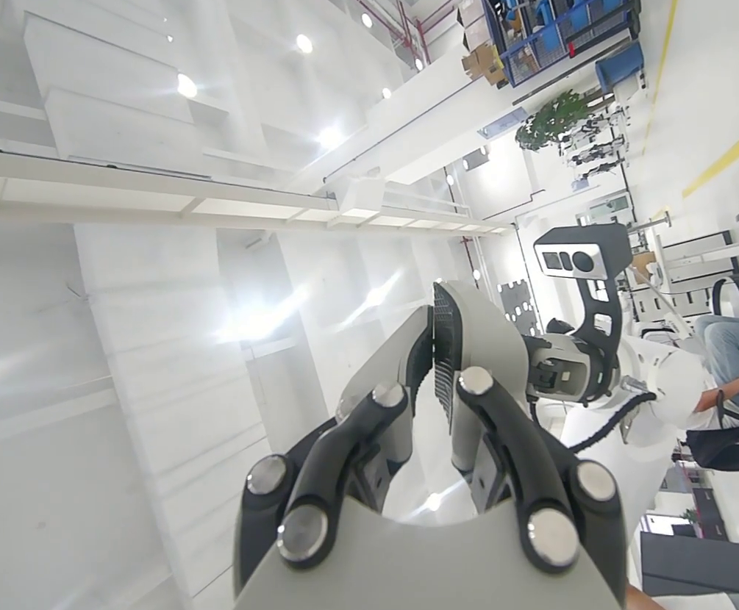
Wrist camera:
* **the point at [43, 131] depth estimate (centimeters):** 349.1
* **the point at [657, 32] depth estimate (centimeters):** 281.4
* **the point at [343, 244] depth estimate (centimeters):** 597.1
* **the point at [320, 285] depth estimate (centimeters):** 557.2
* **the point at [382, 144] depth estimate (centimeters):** 565.0
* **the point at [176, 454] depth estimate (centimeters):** 428.8
